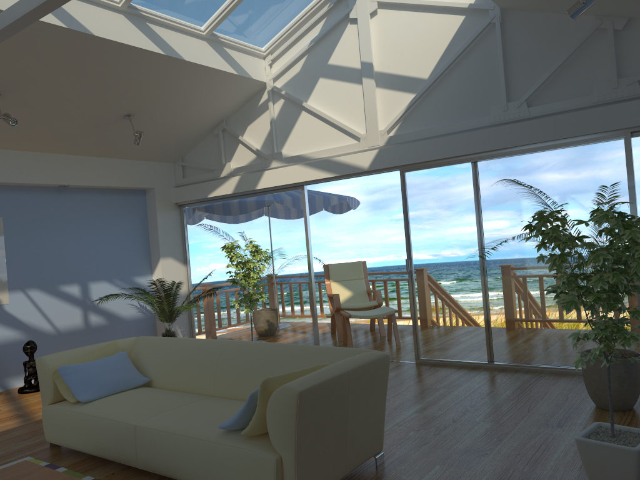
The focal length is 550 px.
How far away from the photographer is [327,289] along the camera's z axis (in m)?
7.84

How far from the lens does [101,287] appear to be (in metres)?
6.89

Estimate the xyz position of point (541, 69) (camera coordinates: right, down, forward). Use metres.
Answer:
(1.92, -1.48, 4.81)

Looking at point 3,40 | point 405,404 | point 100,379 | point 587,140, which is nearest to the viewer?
point 3,40

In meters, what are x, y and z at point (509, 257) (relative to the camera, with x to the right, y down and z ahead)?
(1.72, 0.16, 5.01)

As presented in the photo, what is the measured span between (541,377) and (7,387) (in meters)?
5.38

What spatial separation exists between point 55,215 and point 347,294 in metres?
3.86

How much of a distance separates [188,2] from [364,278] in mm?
4333

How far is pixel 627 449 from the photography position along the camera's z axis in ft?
8.43

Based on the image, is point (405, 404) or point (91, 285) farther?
point (91, 285)

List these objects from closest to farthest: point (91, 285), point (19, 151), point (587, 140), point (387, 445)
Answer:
point (387, 445) < point (587, 140) < point (19, 151) < point (91, 285)

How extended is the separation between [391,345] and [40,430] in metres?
3.81

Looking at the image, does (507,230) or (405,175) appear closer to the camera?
(507,230)

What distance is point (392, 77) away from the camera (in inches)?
223

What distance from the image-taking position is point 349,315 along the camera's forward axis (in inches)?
256

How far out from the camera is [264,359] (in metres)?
3.56

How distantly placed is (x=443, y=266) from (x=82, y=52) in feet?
12.7

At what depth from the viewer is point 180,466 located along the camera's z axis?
9.73 feet

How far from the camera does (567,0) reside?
429 cm

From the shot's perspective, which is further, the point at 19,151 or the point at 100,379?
the point at 19,151

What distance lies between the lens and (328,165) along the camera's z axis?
19.9 feet

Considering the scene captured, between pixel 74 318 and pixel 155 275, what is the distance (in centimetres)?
121

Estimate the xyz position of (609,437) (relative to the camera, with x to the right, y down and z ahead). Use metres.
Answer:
(1.44, 0.98, 2.75)
